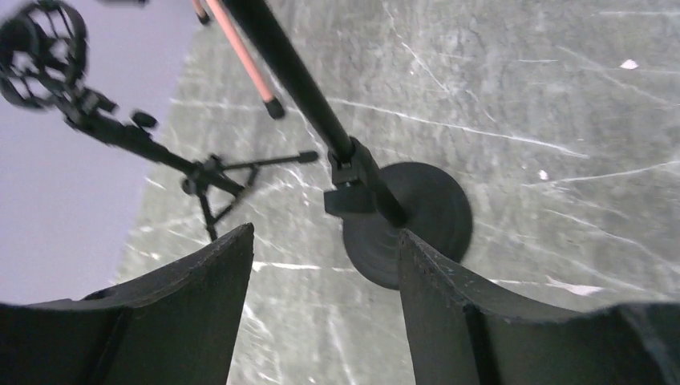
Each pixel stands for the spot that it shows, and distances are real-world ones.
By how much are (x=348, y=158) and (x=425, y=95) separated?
20.8 cm

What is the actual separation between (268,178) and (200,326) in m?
0.343

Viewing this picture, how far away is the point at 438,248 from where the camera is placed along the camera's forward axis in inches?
11.17

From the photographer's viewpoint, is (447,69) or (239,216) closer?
(447,69)

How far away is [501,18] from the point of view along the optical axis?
1.102 ft

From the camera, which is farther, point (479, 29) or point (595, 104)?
point (479, 29)

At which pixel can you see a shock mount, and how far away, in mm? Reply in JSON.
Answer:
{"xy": [40, 57], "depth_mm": 277}

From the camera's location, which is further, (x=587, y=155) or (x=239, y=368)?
(x=239, y=368)

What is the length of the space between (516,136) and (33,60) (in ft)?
1.319

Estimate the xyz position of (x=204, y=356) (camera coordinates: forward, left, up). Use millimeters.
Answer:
(96, 38, -45)

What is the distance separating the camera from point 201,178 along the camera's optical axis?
0.359 metres

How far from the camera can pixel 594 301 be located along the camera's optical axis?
0.230m

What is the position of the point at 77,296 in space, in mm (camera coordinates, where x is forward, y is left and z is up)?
(490, 375, -146)

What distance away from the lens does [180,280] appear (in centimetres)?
8.6

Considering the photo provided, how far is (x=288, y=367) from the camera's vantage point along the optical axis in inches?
12.92

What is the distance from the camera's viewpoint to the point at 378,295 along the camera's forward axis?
1.006ft

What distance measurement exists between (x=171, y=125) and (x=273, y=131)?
0.247 meters

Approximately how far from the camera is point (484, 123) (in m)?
0.310
